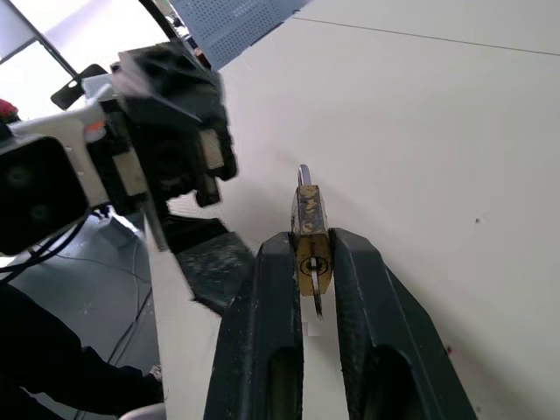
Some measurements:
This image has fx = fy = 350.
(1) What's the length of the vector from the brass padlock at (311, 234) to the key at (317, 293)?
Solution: Approx. 19 millimeters
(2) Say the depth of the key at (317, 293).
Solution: Approx. 100 millimeters
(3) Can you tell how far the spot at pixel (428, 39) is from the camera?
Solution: Approx. 368 millimeters
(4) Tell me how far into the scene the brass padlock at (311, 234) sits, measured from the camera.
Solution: Approx. 94 millimeters
